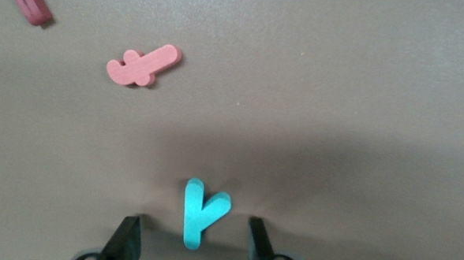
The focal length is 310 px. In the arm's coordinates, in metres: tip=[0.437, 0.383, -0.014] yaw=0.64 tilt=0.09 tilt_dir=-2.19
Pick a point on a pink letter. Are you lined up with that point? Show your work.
Pink letter: at (144, 65)
Spot straight below the gripper: (195, 233)
Gap right in the image ≈ -0.020 m
Gap up in the image ≈ 0.089 m
Image right, in the arm's axes = (cos(yaw), sin(yaw)) = (cos(0.64), sin(0.64)) = (0.802, 0.597)
Image up, in the arm's axes = (-sin(yaw), cos(yaw)) = (-0.597, 0.802)
Move = gap right · image right + gap up · image up = -0.020 · (0.802, 0.597) + 0.089 · (-0.597, 0.802) = (-0.069, 0.059) m
New position = tip + move = (0.437, 0.383) + (-0.069, 0.059) = (0.368, 0.442) m
Length of the move = √((-0.069)² + 0.059²) = 0.091 m
Lined up (within 0.02 m)? 0.091 ≥ 0.02, so no
